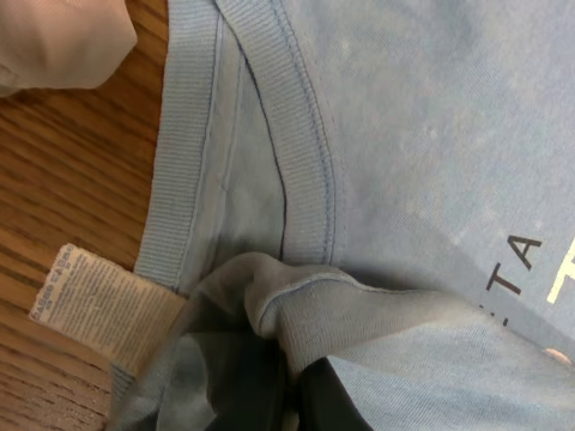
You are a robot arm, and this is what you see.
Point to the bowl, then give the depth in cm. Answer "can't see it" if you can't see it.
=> can't see it
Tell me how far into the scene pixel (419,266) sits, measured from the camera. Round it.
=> ~14 cm
